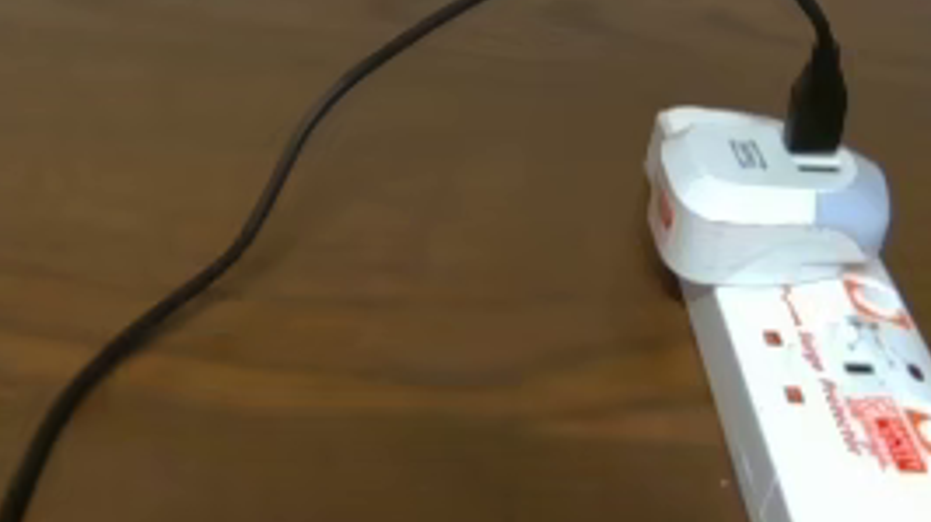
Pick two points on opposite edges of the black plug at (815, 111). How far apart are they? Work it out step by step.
Actual size ≈ 3.5 cm
Edges: (815, 43), (815, 152)
Size in pixels = 152 - 43 = 109 px
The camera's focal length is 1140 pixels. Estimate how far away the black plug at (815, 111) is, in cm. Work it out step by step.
Distance from the camera = focal length × actual size / size in pixels = 1140 × 3.5 / 109 = 36.6 cm
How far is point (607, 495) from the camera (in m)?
0.302
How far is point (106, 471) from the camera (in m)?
0.296
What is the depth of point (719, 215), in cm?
34.2
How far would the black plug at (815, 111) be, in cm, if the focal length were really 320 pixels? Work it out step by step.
Distance from the camera = focal length × actual size / size in pixels = 320 × 3.5 / 109 = 10.3 cm
